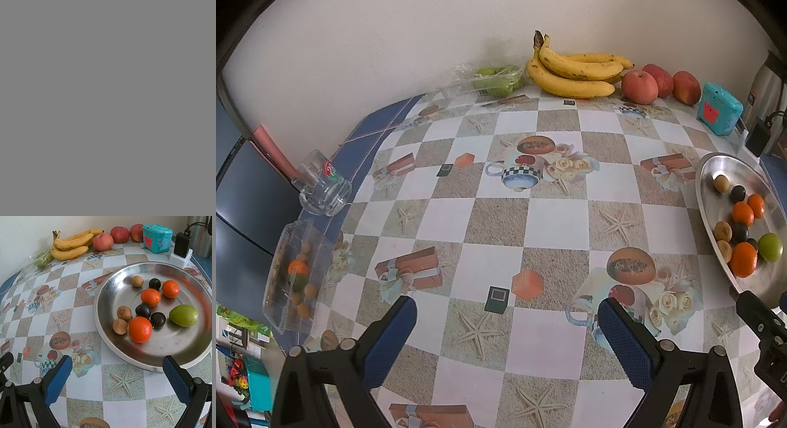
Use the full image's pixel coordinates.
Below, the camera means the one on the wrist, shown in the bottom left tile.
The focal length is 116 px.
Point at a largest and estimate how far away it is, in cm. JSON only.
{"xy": [140, 329], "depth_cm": 16.1}
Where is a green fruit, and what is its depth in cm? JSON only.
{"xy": [183, 315], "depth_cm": 16.6}
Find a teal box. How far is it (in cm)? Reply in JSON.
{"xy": [157, 240], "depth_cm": 25.7}
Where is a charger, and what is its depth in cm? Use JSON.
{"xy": [182, 246], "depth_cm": 21.1}
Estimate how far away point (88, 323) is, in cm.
21.9
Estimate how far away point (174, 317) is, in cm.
17.8
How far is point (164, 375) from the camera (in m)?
0.157
